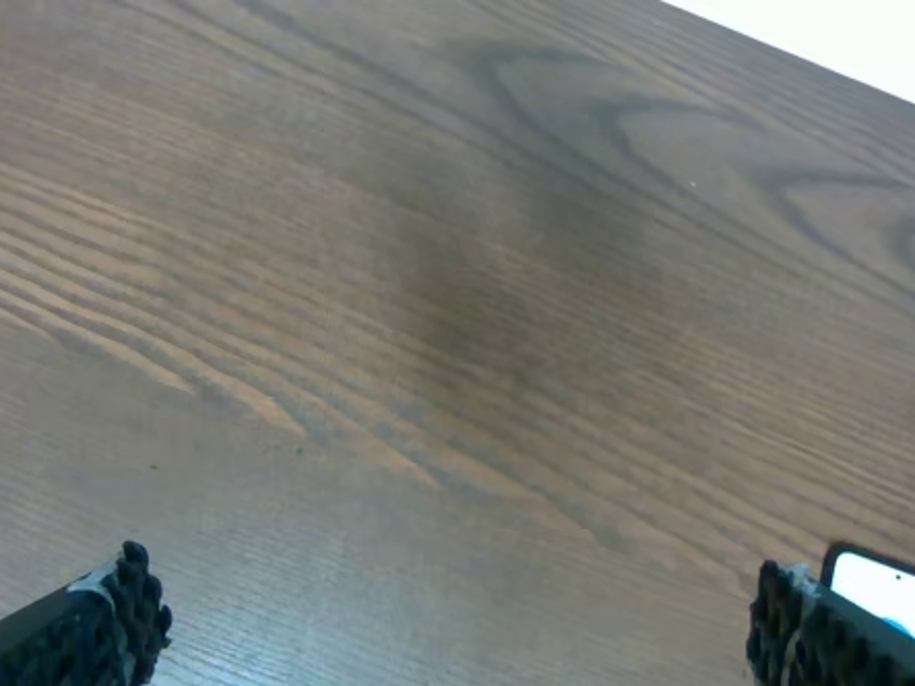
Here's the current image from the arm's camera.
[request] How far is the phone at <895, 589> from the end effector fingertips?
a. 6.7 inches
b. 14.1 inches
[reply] b. 14.1 inches
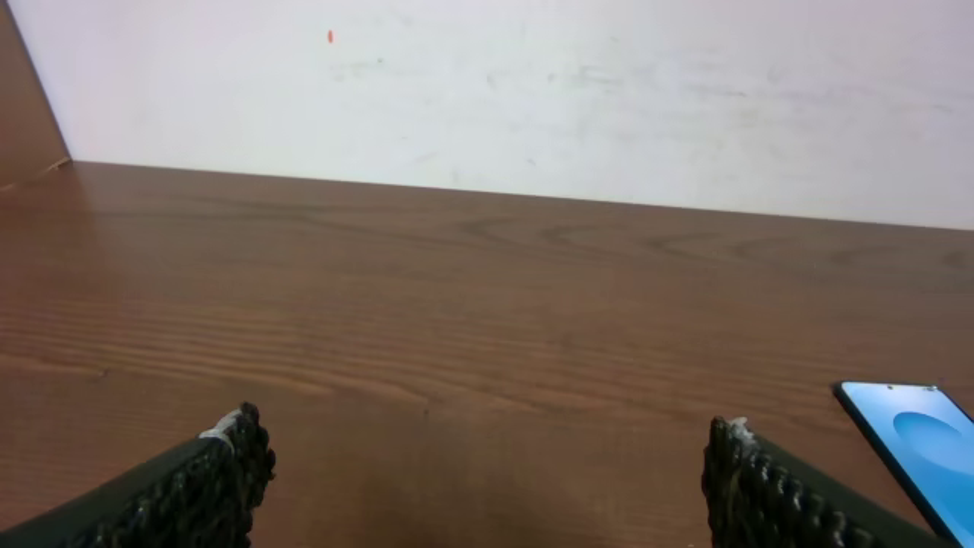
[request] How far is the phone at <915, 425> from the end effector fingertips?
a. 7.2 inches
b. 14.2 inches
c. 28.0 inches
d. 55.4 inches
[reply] b. 14.2 inches
